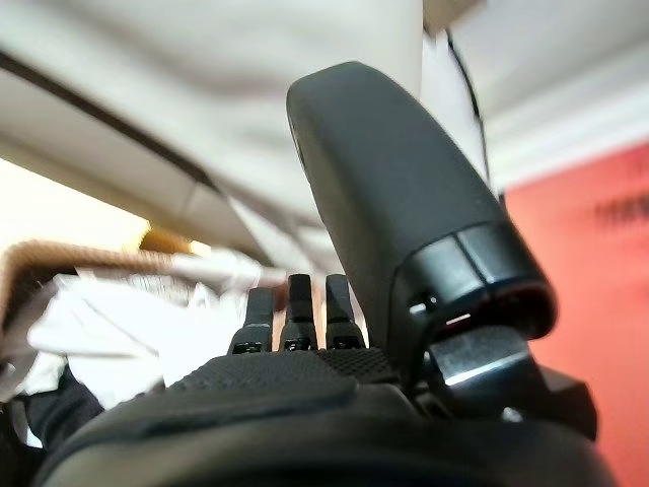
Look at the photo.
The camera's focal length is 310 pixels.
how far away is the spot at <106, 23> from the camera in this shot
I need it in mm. 327 millimeters
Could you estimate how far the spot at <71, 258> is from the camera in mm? 370 millimeters
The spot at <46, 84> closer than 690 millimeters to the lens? Yes
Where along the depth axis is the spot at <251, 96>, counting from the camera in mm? 402 millimeters
